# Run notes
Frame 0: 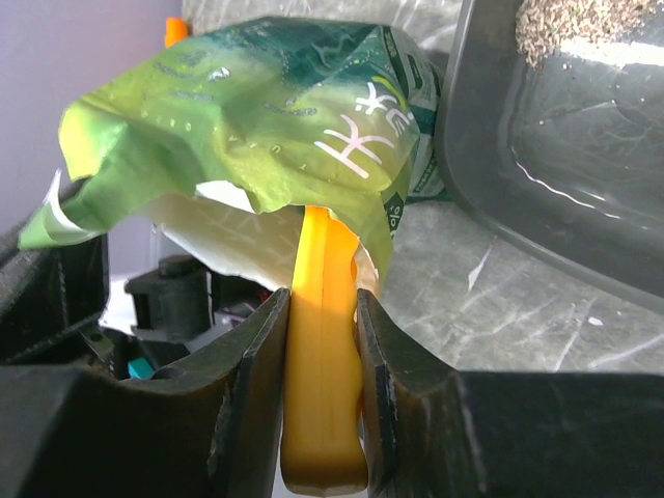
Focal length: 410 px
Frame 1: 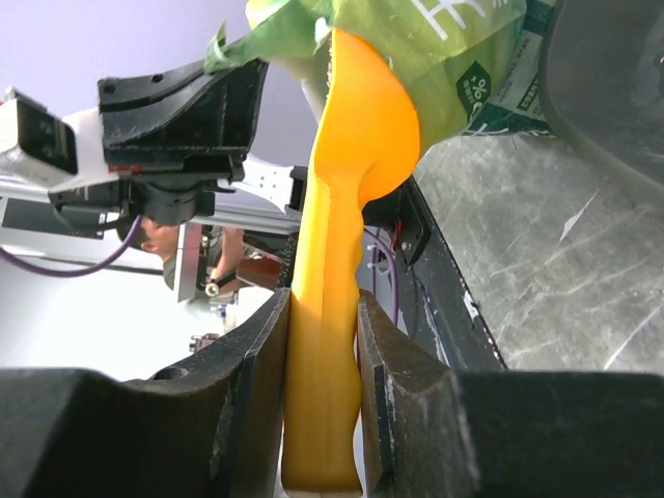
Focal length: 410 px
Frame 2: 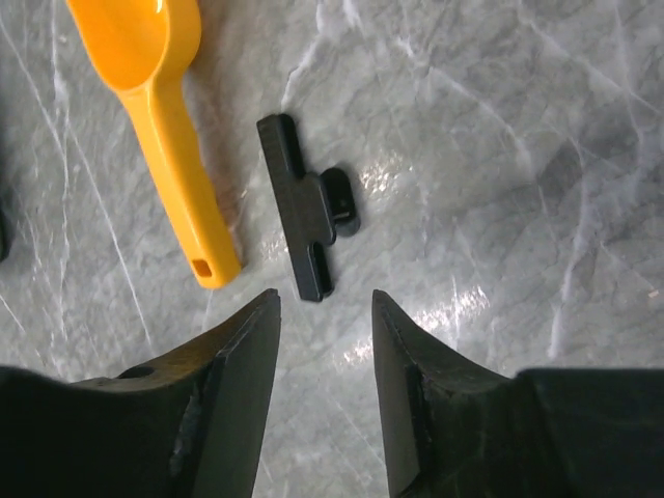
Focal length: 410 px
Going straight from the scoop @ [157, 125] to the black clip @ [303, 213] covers 8.2 centimeters.
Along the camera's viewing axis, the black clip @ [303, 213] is 20.5 centimeters out.
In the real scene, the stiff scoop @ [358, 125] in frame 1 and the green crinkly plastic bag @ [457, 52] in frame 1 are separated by 8.4 centimeters, point to point.
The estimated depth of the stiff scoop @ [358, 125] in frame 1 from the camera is 16.6 centimeters.
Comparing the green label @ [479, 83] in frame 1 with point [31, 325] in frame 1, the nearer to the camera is the green label @ [479, 83] in frame 1.
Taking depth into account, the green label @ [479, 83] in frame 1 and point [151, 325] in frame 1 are 302.4 centimeters apart.
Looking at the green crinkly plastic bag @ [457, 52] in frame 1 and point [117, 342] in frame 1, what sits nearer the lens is the green crinkly plastic bag @ [457, 52] in frame 1.
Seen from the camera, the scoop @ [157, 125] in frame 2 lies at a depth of 19.6 centimeters.
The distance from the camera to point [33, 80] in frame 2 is 28.5 centimeters.
